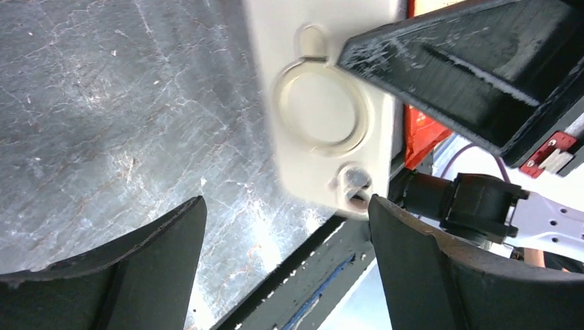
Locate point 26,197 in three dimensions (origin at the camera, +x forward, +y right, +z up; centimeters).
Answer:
(15.0, -12.7, -1.5)

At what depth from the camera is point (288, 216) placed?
0.30 meters

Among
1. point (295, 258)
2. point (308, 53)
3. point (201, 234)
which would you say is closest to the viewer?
point (201, 234)

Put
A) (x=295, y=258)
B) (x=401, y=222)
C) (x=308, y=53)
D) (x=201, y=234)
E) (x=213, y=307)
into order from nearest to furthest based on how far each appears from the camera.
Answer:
(x=401, y=222)
(x=201, y=234)
(x=308, y=53)
(x=213, y=307)
(x=295, y=258)

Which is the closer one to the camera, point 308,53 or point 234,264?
point 308,53

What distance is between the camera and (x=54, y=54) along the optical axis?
145 millimetres

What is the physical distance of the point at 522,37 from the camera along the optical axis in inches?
4.65

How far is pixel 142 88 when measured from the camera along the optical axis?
178 mm

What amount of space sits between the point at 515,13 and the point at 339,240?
31.1cm

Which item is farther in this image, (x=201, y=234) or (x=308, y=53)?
(x=308, y=53)

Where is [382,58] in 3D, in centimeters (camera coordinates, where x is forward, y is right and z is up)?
(13.9, 4.0, 4.7)

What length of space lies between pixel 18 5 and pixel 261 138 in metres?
0.16

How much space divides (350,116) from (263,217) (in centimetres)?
14.3

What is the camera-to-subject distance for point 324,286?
0.38 metres

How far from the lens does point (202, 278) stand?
243mm

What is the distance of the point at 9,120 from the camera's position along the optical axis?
0.457 ft

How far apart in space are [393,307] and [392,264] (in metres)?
0.02

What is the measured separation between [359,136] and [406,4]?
290 mm

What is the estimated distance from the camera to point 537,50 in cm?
11.8

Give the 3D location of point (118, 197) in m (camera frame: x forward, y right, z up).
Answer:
(0.182, -0.100, -0.019)

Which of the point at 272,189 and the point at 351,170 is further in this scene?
the point at 272,189

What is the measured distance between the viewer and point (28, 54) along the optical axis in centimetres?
13.9

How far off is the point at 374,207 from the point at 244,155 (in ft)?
0.43
